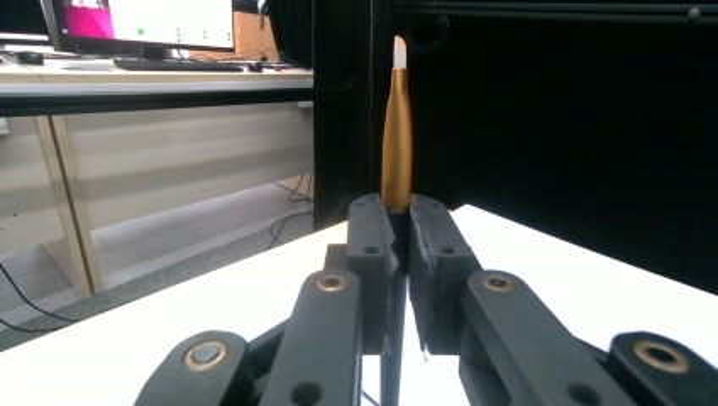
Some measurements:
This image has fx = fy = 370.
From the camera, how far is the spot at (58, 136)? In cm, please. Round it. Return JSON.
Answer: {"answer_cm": 106}
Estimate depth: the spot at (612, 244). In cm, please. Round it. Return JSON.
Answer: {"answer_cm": 106}
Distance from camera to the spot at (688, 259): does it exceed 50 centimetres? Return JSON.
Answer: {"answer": true}
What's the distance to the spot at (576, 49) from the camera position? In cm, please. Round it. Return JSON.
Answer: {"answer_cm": 100}
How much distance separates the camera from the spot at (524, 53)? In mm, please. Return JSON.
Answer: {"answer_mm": 1103}
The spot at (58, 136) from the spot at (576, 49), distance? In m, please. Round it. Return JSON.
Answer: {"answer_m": 1.49}
